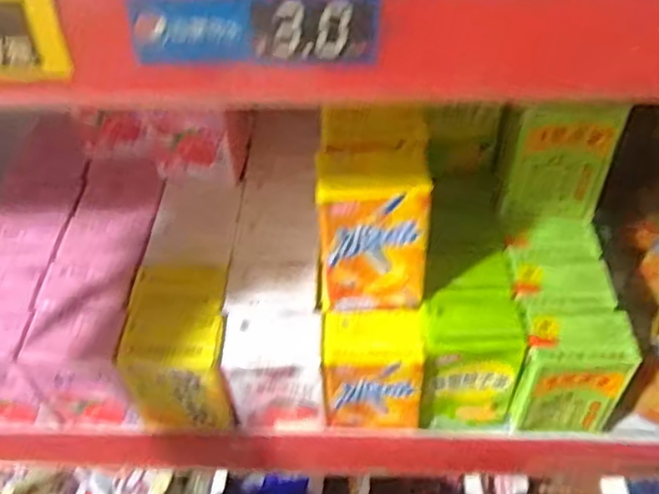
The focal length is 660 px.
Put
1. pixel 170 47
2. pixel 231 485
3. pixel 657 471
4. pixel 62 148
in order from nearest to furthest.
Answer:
pixel 170 47 → pixel 657 471 → pixel 62 148 → pixel 231 485

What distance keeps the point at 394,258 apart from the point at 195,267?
0.150 meters

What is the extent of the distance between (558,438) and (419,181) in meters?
0.230

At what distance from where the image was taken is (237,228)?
49.5 cm

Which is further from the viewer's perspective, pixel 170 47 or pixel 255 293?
pixel 255 293

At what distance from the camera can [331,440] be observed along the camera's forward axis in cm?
48.3

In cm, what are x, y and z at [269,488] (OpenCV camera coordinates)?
(-5.8, 23.4, 63.6)

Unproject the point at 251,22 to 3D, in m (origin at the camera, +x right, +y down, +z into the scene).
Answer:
(-0.025, -0.072, 0.210)

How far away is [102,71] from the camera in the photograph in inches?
9.04

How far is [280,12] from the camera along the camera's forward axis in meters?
0.208

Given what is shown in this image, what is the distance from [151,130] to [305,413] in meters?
0.238

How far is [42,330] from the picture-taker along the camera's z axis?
440mm

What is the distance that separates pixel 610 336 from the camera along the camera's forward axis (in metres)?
0.417

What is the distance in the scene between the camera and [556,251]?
467mm

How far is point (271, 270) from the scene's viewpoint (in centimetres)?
46.3

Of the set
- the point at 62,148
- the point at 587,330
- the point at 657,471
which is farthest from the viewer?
the point at 62,148

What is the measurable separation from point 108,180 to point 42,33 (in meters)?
0.326

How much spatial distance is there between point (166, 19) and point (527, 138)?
11.36 inches

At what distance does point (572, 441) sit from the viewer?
0.471 m

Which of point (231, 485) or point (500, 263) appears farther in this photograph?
point (231, 485)

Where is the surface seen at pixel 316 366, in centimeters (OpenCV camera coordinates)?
(-0.9, 7.7, 42.2)

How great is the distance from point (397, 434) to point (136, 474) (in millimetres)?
323

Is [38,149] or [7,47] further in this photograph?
[38,149]
